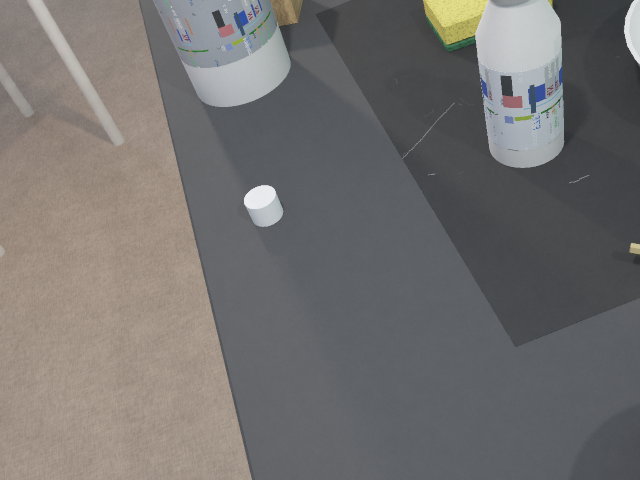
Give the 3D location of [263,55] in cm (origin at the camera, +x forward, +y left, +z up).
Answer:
(59.1, 4.6, 15.1)

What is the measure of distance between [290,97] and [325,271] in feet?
0.652

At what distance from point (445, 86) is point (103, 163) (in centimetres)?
128.8

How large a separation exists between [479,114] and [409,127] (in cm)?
5.1

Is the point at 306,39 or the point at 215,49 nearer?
the point at 215,49

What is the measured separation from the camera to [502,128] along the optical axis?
456 mm

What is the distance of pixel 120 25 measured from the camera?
215.9 cm

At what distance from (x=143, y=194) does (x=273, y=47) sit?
1.032 meters

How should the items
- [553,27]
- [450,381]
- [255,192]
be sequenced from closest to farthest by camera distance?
1. [450,381]
2. [553,27]
3. [255,192]

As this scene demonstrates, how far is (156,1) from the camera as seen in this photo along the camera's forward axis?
560 millimetres

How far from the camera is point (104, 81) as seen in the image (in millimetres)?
1953

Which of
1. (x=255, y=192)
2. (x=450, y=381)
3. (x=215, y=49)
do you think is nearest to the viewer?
(x=450, y=381)

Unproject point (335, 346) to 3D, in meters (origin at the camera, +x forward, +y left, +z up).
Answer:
(0.417, -0.009, -0.061)

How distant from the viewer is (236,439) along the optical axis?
109.6 centimetres

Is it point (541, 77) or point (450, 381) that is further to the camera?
point (541, 77)

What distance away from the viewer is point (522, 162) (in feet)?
1.542

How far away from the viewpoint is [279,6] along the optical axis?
2.187ft

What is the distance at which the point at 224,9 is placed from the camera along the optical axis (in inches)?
21.69

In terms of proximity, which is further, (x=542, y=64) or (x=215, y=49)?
(x=215, y=49)

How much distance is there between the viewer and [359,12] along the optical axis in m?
0.661

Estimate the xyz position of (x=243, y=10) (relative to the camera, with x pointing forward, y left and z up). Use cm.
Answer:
(56.0, 5.9, 17.8)

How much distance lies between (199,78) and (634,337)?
1.293 feet
